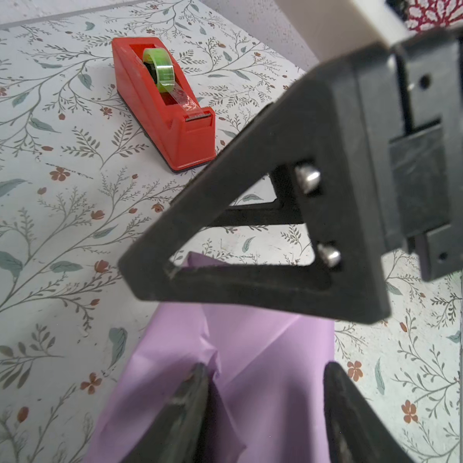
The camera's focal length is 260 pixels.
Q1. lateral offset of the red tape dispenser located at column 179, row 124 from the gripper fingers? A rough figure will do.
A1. Left: 9 cm

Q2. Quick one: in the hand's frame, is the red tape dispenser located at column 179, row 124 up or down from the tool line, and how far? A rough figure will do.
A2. Up: 6 cm

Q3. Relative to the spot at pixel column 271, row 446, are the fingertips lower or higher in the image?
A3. Higher

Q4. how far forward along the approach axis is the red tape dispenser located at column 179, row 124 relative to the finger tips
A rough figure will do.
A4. 23 cm

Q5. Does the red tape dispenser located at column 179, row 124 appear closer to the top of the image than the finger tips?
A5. Yes

